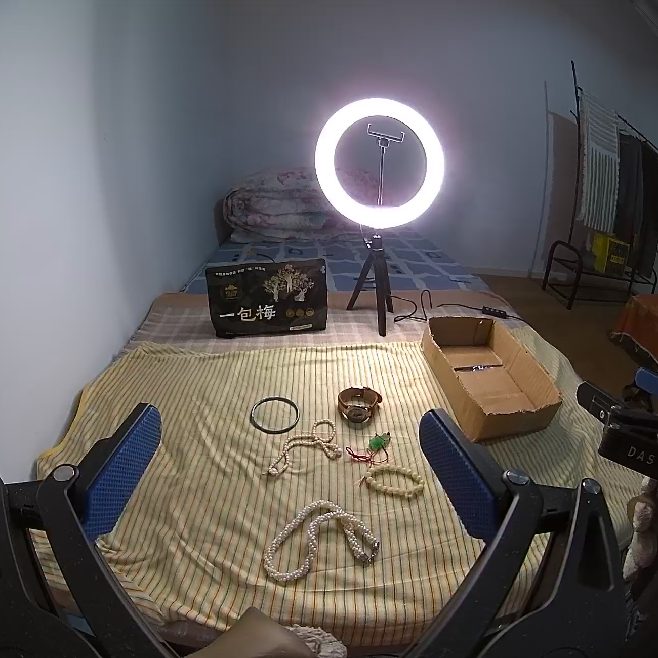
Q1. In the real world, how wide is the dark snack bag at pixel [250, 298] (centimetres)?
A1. 14.2

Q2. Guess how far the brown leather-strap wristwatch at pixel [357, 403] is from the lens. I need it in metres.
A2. 0.449

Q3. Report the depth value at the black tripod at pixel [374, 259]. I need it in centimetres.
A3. 61.8

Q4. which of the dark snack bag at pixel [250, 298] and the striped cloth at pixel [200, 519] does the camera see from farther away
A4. dark snack bag

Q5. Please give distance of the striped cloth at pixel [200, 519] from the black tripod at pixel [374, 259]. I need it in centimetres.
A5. 55.4

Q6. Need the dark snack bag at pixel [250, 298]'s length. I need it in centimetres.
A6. 23.3

